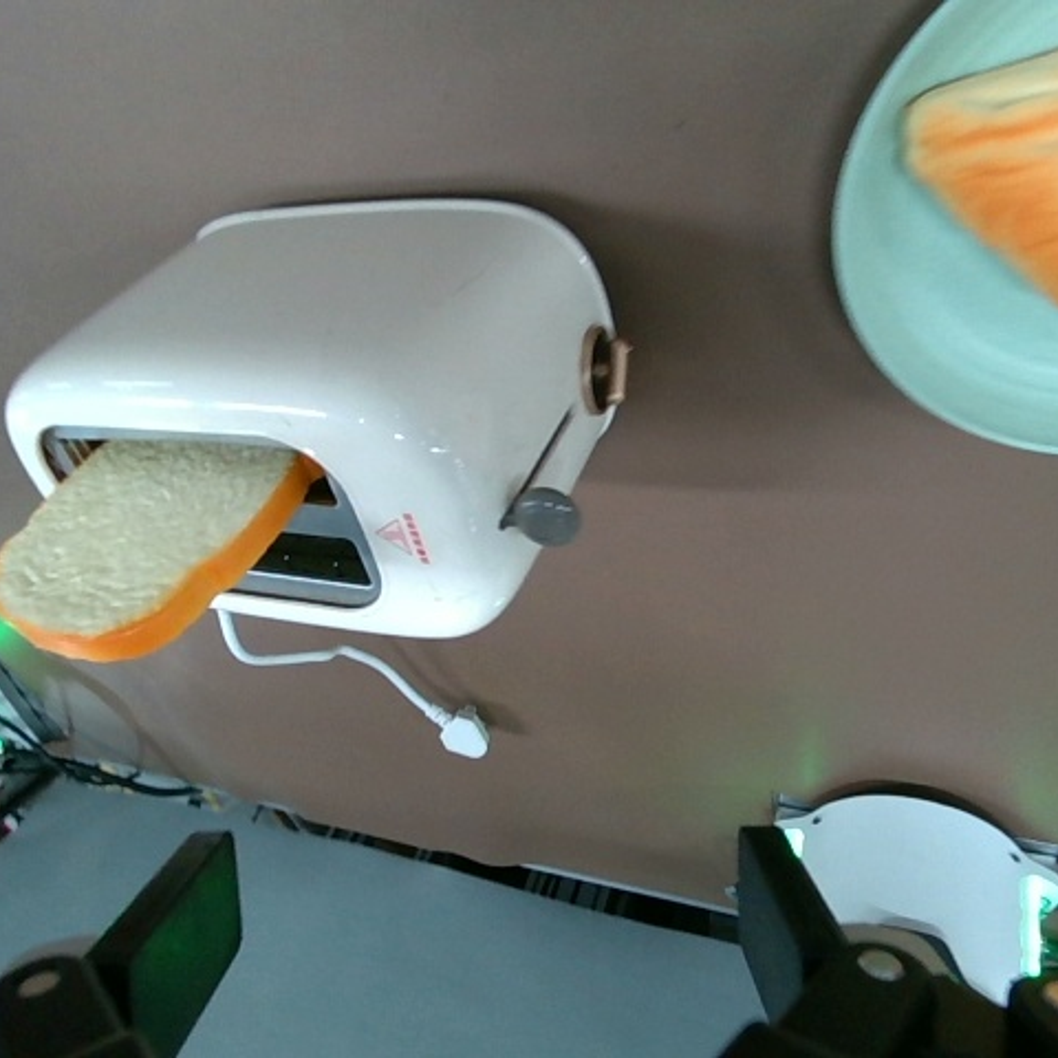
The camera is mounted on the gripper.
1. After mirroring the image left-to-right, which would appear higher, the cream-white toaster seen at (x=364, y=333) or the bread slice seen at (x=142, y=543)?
The cream-white toaster
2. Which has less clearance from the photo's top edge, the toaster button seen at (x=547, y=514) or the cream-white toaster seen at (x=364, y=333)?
The cream-white toaster
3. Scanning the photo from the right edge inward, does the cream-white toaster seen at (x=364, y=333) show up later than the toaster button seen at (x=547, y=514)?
Yes
